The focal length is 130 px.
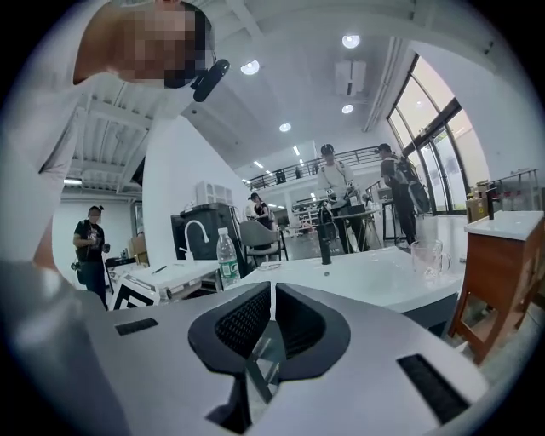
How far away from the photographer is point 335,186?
1523 mm

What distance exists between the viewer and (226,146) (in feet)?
18.289

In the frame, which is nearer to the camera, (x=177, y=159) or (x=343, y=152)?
(x=177, y=159)

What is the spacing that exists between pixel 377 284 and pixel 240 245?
4.681 feet

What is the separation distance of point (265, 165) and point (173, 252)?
617.9 cm

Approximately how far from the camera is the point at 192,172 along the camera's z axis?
2429 mm

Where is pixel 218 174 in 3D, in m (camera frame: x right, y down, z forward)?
(-1.545, -1.261, 3.286)

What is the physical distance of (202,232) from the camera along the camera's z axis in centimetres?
124.3

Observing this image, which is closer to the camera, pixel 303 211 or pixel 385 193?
pixel 385 193

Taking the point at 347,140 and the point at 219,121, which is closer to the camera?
the point at 219,121

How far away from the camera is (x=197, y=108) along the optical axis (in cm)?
352.1

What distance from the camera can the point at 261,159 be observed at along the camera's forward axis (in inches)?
248.20

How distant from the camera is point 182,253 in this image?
1353mm

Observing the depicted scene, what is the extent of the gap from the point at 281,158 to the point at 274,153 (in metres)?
0.453

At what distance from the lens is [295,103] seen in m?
3.956

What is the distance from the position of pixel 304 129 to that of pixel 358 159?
9.312ft

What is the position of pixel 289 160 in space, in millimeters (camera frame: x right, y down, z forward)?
(801, -3034, 6221)

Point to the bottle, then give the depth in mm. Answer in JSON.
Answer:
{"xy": [227, 257], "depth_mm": 393}
